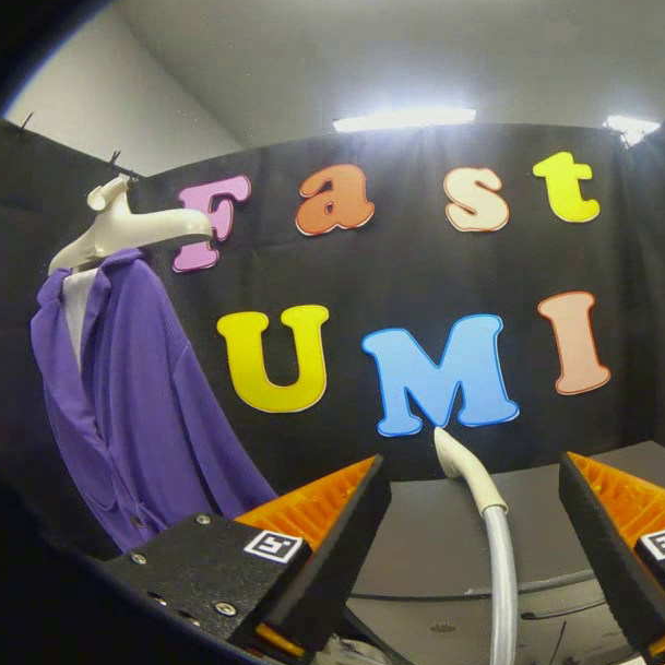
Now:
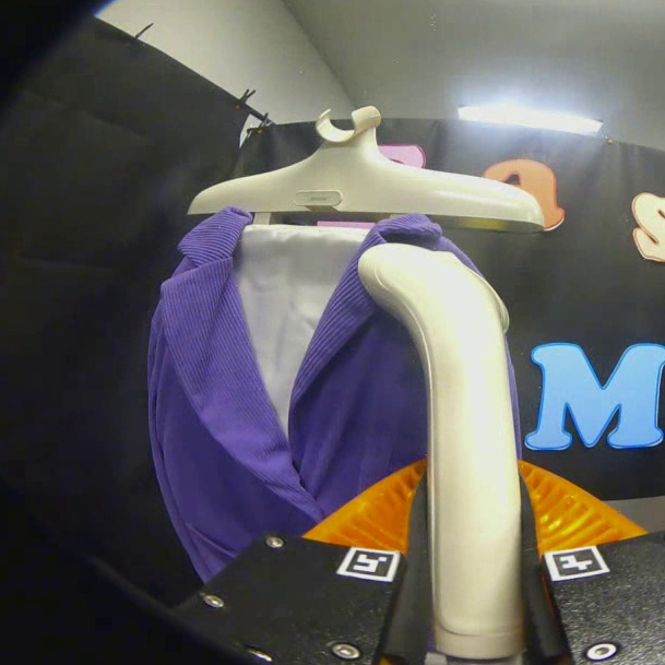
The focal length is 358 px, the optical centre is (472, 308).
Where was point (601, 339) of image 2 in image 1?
[427, 318]
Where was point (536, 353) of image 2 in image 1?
[366, 343]
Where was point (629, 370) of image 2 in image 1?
[461, 345]
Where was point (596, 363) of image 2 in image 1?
[426, 343]
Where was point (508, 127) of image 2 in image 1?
[326, 138]
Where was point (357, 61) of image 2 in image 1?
[231, 103]
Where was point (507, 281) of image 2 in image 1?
[325, 280]
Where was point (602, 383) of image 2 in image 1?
[436, 363]
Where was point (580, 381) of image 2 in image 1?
[413, 364]
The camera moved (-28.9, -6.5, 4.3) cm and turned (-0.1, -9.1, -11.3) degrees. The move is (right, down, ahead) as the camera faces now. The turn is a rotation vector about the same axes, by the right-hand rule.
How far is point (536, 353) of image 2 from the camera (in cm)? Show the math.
Same point in image 1: (366, 343)
Lens distortion: too large to triangulate
Estimated depth ≈ 81.6 cm
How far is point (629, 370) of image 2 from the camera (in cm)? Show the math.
Same point in image 1: (461, 345)
Lens distortion: too large to triangulate
Estimated depth ≈ 80.3 cm
